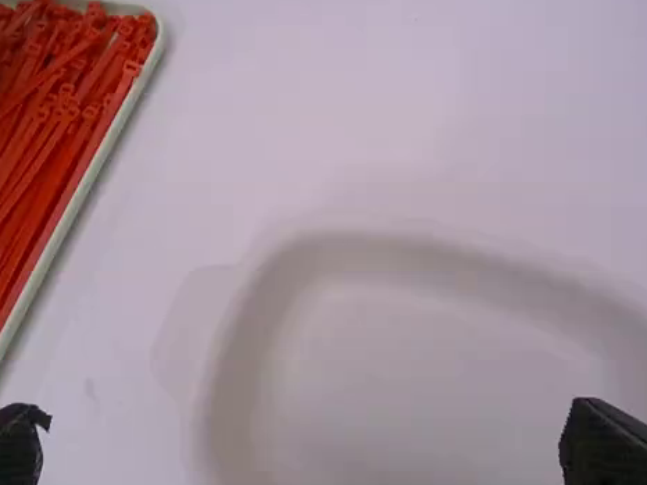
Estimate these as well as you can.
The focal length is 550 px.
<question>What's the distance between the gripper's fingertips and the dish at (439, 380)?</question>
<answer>6.8 inches</answer>
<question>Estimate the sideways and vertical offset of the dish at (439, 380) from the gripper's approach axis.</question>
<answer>right: 2.5 inches / down: 3.9 inches</answer>
